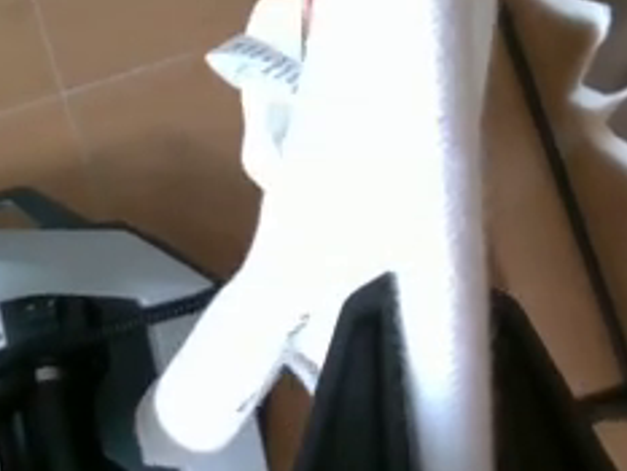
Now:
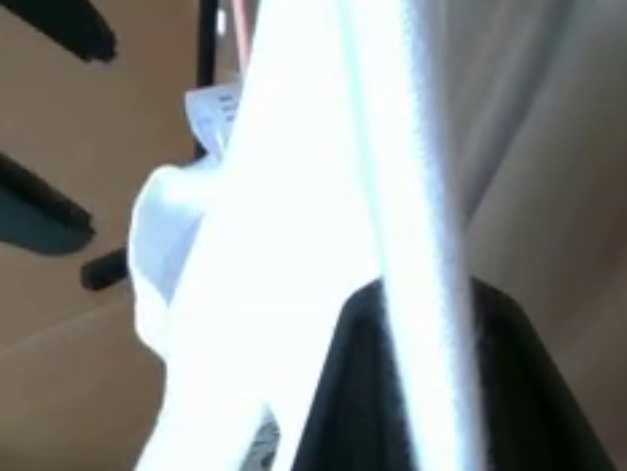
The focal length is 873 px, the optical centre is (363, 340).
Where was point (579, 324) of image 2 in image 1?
out of view
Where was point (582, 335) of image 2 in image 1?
out of view
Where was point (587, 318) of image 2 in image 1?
out of view
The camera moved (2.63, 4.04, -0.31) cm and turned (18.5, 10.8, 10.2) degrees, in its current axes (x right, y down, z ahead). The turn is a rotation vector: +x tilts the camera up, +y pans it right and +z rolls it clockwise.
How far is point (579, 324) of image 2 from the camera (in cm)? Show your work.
Same point in image 1: out of view, so can't triangulate
Estimated depth ~ 99.7 cm
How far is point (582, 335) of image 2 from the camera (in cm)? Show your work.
Same point in image 1: out of view, so can't triangulate
Estimated depth ~ 100.9 cm
